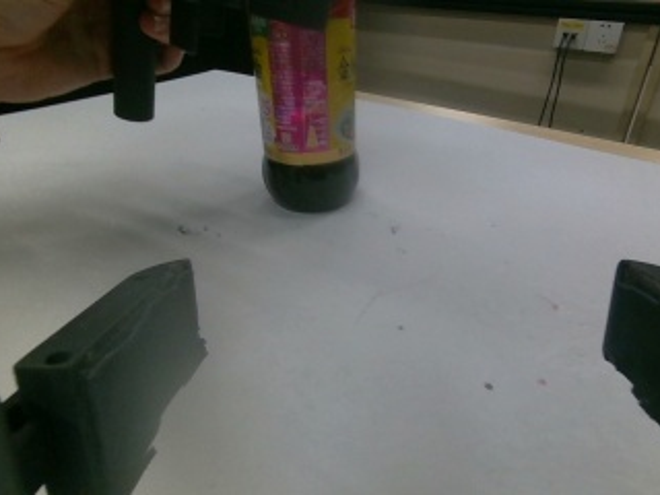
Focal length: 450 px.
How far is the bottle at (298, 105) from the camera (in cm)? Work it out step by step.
True span ≈ 5.5 cm
Edge pixels: (259, 106), (352, 105)
Apparent span = √((352 − 259)² + (106 − 105)²) = 93 px
Distance = focal length × true span / apparent span = 450 × 5.5 / 93 = 26.6 cm
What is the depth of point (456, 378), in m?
0.180
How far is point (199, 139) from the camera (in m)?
0.414
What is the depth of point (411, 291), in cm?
22.7
